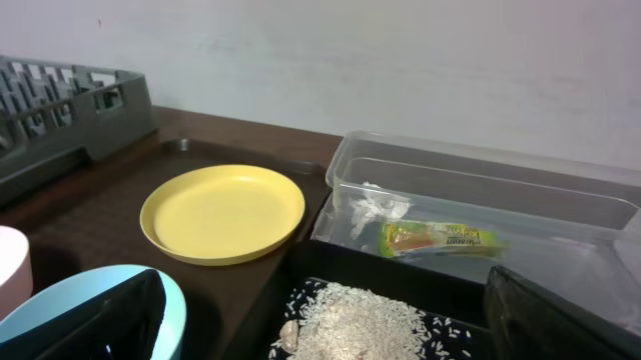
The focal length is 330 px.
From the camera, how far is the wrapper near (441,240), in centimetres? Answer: 34.0 cm.
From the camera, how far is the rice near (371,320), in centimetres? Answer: 27.5 cm.
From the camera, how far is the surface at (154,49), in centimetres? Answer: 66.9 cm.
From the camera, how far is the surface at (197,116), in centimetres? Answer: 68.4 cm.
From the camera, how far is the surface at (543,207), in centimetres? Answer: 36.8 cm.
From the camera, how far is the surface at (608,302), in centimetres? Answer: 31.1 cm.
